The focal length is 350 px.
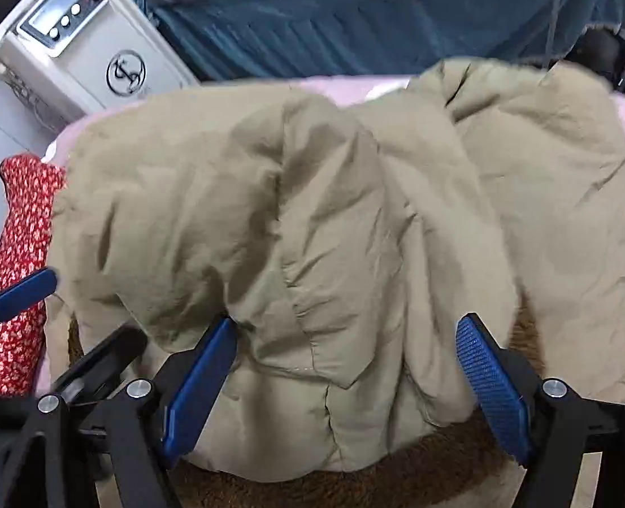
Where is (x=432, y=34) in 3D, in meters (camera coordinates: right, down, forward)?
(0.283, -0.533, 0.690)

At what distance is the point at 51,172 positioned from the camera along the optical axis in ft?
1.416

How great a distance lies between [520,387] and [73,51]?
3.649ft

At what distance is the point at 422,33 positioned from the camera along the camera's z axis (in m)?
0.702

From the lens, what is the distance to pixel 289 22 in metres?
0.908

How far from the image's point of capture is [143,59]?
874 mm

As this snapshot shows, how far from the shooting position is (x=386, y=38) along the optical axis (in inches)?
30.88

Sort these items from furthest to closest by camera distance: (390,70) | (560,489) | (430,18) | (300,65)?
(300,65) → (390,70) → (430,18) → (560,489)

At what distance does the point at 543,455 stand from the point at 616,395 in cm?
12.9

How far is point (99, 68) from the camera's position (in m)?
0.770

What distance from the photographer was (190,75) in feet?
3.436

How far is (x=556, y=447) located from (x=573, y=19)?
83.5 cm

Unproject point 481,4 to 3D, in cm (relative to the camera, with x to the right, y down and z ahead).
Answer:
(34.4, -51.9, 52.4)

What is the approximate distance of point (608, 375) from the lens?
120 millimetres

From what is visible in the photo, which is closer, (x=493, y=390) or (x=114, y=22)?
(x=493, y=390)

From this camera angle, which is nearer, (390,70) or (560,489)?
(560,489)

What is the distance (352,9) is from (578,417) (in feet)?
3.148

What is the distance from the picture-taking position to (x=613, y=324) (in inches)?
4.95

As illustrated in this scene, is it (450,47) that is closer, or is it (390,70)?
(450,47)

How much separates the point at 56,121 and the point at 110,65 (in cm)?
26.9

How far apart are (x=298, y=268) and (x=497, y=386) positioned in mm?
72

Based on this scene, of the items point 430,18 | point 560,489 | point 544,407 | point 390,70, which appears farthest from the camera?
point 390,70

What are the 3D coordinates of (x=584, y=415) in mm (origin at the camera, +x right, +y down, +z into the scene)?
(66, 43, 60)
